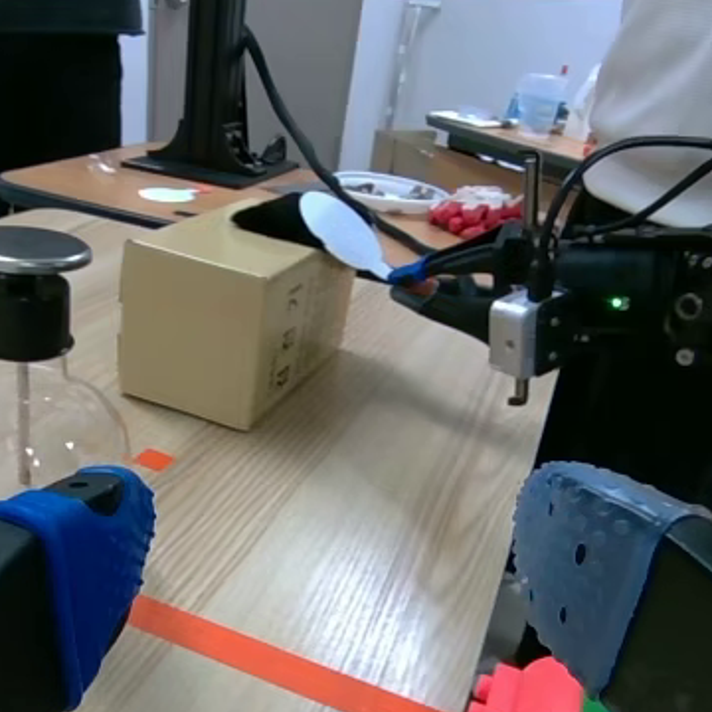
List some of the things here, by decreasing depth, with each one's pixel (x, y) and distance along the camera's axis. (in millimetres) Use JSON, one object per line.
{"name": "beige cardboard box", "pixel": [416, 155], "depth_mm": 2241}
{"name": "white plate", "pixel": [396, 186], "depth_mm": 1138}
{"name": "beige cardboard box", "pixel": [220, 321], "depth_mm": 471}

